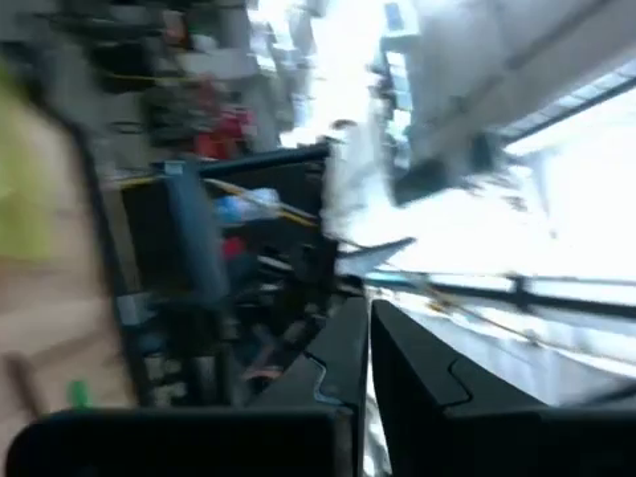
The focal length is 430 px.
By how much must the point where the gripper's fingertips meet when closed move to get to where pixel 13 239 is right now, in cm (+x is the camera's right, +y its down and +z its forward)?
(-25.5, -2.0, 23.6)

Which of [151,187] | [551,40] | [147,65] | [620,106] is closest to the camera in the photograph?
[151,187]

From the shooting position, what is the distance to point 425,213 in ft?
11.45

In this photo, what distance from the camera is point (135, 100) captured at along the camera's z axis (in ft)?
10.80

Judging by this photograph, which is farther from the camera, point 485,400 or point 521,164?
point 521,164

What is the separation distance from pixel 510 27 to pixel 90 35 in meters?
2.81

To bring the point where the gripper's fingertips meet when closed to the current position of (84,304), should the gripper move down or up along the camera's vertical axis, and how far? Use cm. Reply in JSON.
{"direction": "down", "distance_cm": 4.5}

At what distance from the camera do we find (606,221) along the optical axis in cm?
224.1

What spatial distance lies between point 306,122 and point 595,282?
8.798 feet

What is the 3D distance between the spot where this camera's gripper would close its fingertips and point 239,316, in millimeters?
638

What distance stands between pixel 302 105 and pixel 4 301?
3.74 m

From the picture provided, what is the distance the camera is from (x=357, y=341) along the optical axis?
0.260 feet

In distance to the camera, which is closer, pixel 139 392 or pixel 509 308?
pixel 139 392

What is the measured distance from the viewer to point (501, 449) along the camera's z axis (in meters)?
0.04

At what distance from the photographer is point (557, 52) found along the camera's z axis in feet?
7.60

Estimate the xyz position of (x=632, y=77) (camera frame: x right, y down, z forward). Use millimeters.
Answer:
(1498, -767, 1987)

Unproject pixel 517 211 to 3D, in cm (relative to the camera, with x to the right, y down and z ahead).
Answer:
(129.4, -17.6, 274.2)

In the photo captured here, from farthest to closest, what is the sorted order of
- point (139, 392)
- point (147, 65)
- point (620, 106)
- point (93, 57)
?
point (147, 65) → point (93, 57) → point (620, 106) → point (139, 392)

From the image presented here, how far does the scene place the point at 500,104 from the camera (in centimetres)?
272.3

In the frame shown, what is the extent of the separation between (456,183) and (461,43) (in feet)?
3.20

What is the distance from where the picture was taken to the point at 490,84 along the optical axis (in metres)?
2.77

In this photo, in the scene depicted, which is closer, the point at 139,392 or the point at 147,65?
the point at 139,392

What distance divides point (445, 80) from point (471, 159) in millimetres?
630

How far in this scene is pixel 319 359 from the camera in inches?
2.81

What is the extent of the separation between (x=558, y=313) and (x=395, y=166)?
1840 mm

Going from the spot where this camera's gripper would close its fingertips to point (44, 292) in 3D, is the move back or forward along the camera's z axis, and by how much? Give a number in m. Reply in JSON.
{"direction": "forward", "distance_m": 0.259}

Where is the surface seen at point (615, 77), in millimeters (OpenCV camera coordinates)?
(1450, -785, 2038)
